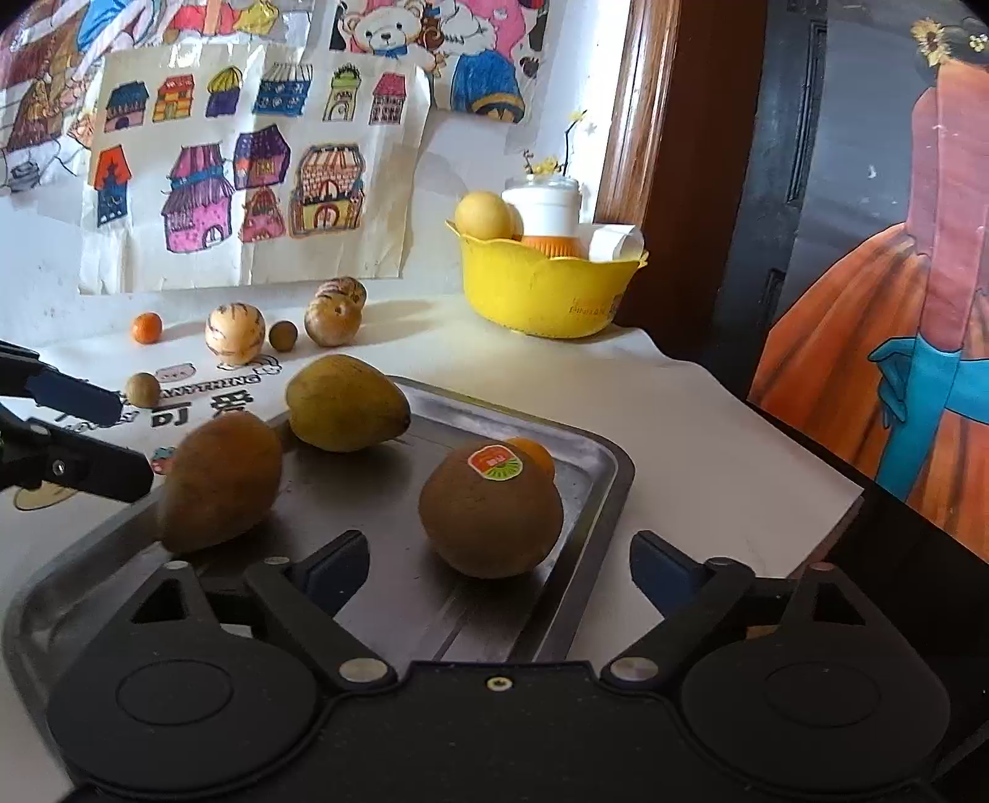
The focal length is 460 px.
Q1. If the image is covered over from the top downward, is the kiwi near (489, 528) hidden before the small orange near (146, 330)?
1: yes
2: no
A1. 2

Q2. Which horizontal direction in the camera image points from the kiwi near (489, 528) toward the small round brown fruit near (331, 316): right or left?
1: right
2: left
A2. 2

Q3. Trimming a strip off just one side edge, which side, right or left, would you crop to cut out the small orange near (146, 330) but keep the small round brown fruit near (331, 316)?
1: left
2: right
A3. 1

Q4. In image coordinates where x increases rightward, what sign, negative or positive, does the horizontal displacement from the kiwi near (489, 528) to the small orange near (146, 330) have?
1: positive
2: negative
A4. 2

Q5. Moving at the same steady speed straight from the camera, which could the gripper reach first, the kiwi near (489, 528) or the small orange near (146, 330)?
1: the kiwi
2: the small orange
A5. 1

